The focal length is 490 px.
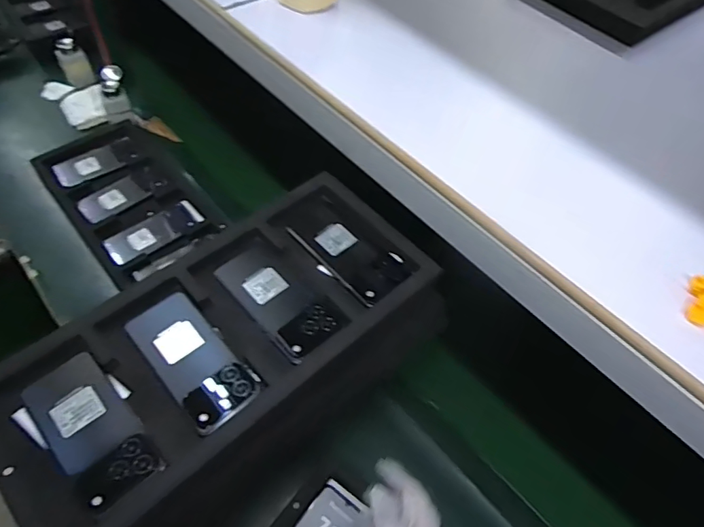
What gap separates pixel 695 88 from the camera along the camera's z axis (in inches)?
30.08

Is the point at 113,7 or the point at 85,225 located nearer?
the point at 85,225

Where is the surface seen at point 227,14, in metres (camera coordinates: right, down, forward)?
(-0.169, -0.340, 0.670)

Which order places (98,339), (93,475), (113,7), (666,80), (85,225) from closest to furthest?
(93,475) → (98,339) → (666,80) → (85,225) → (113,7)

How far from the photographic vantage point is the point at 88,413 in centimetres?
48.9

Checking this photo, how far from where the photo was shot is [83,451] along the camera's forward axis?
0.465m

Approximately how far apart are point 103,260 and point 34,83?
67.4cm

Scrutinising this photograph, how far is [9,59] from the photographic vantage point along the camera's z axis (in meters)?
1.210

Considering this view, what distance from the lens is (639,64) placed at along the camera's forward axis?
76.7 cm

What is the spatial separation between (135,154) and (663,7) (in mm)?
988

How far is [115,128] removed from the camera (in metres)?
1.085

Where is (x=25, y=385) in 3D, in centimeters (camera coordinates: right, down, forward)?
(-32.9, 12.3, 49.5)

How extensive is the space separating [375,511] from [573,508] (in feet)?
1.561

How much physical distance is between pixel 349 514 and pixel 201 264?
0.381 metres

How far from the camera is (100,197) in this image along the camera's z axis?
95.2 cm

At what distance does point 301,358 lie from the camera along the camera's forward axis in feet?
1.745

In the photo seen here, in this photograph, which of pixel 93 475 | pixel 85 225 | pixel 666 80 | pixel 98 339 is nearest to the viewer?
pixel 93 475

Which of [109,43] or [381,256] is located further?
[109,43]

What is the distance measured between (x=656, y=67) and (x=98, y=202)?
99.2 centimetres

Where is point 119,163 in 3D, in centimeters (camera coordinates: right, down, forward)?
(-49.0, -21.1, 103.3)

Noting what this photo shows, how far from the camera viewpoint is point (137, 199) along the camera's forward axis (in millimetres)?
964

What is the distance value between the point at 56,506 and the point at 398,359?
1.371ft

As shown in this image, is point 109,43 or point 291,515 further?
point 109,43
